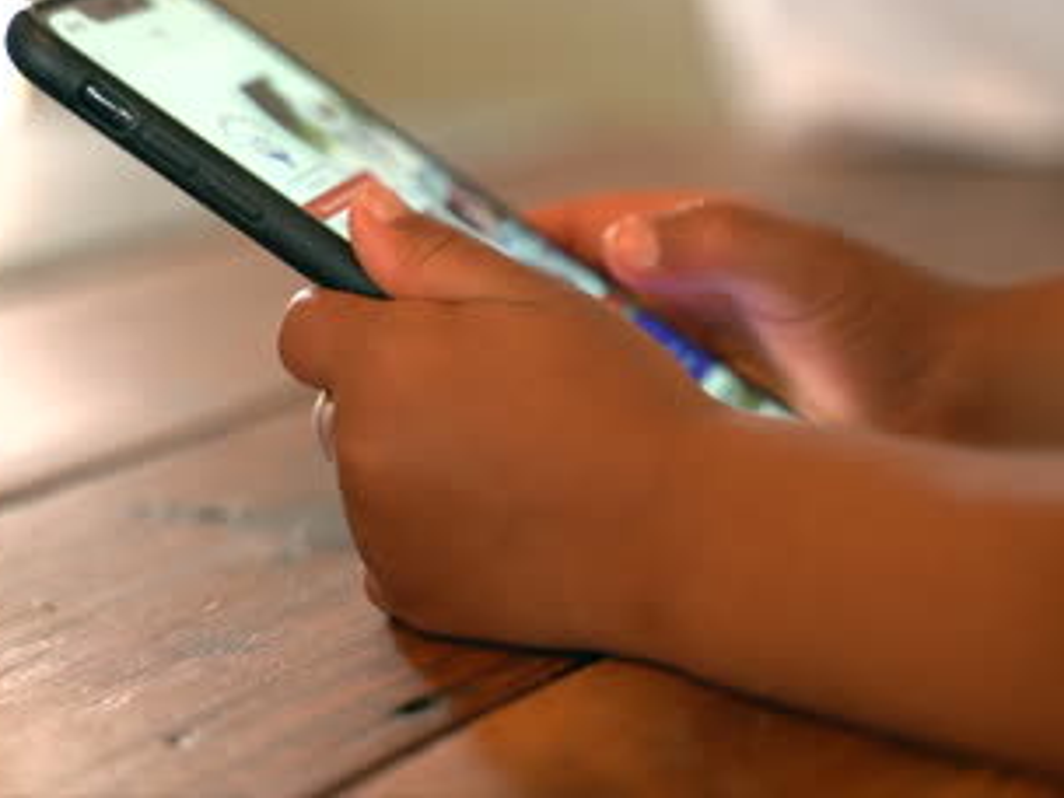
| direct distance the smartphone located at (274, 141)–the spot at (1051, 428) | 14.0 cm |
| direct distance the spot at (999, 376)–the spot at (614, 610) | 10.8 cm |
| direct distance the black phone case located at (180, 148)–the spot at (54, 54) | 2.5 cm |
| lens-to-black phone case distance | 40.1 cm |
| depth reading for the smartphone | 42.6 cm |
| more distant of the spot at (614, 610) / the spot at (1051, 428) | the spot at (1051, 428) |
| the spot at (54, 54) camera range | 40.4 cm |
